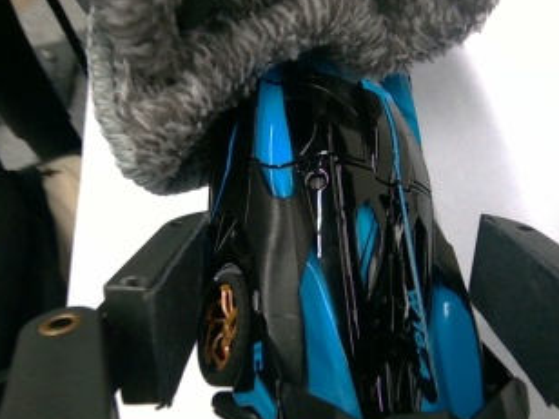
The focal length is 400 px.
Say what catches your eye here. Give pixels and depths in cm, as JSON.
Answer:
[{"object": "cloth", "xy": [238, 53], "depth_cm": 8.8}]

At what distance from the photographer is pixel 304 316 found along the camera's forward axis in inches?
2.59

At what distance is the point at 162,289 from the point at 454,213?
0.343 ft

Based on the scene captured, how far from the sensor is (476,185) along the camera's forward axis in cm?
13.6

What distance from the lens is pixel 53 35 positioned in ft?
4.453

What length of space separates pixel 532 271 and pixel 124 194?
0.143m

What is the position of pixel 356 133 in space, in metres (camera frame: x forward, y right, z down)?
(0.077, 0.015, -0.015)

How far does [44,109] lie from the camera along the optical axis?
1.424ft

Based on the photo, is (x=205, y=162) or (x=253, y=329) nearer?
(x=253, y=329)

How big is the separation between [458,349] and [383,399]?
0.020 m

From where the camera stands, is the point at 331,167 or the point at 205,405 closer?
the point at 331,167

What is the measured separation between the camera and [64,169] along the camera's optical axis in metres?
0.303

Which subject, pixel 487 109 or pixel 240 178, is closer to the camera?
pixel 240 178

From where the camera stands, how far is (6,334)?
205mm

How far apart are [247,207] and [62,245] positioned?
246mm

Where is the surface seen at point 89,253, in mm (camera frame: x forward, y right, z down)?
(152, -71, 16)

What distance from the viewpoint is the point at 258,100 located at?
7.8 centimetres

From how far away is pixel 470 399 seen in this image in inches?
2.75
